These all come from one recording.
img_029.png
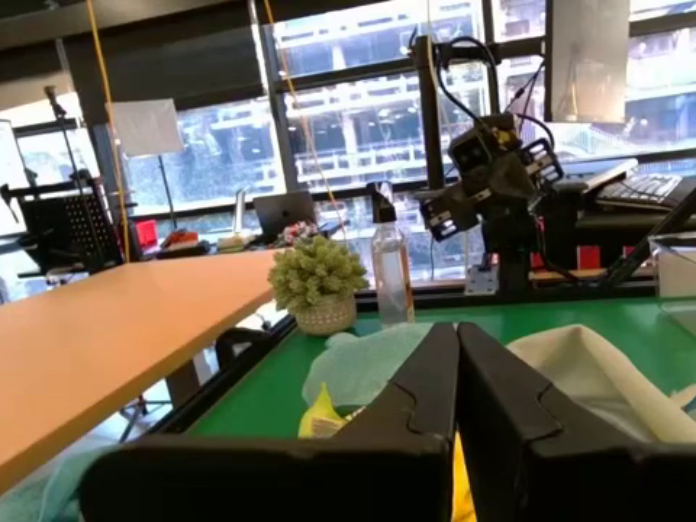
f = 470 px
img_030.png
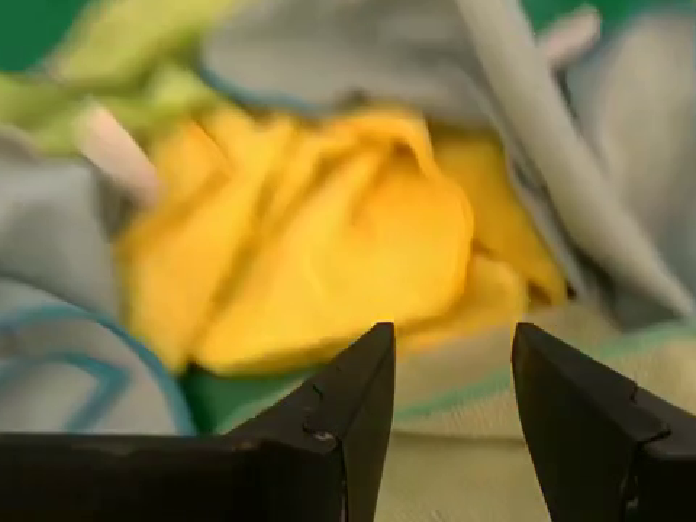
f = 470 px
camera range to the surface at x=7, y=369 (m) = 0.20
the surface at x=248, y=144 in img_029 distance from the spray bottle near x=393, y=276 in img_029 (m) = 3.32
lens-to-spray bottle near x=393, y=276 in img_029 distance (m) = 0.66
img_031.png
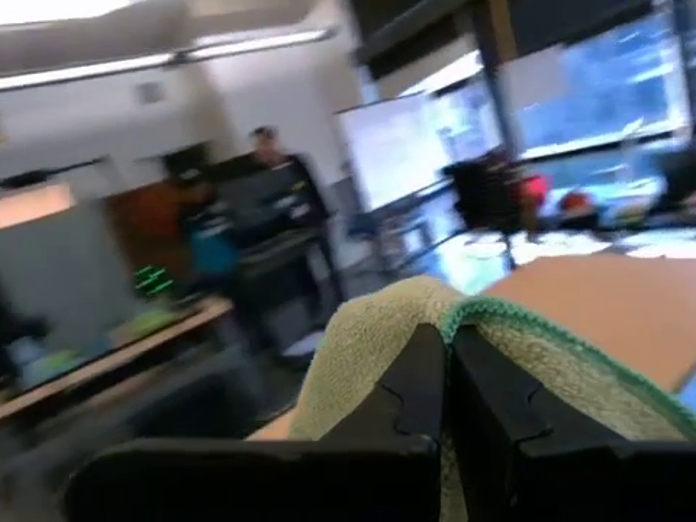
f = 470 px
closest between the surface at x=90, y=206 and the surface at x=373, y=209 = surface at x=90, y=206
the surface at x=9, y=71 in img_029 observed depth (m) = 3.93
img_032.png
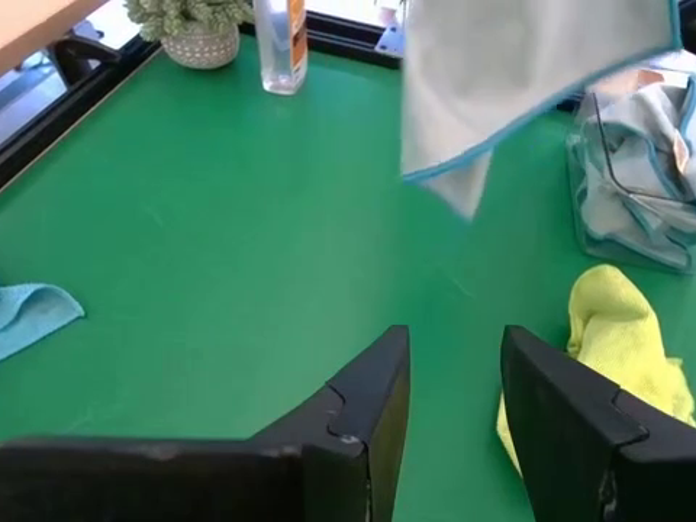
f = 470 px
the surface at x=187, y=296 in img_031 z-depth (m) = 3.23
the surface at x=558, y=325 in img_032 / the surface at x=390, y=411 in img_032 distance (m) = 0.38
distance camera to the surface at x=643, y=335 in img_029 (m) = 0.54
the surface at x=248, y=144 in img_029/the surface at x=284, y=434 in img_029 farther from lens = surface at x=248, y=144 in img_029
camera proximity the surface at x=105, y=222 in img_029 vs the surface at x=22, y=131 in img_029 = surface at x=105, y=222 in img_029
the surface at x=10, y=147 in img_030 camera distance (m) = 0.24
